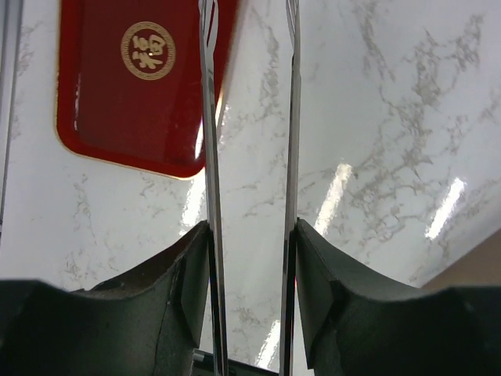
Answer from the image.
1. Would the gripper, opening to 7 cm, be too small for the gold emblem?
no
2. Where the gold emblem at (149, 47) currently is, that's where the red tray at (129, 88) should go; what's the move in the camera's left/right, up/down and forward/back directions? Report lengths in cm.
2.5 cm right, 3.7 cm up, 1.2 cm back
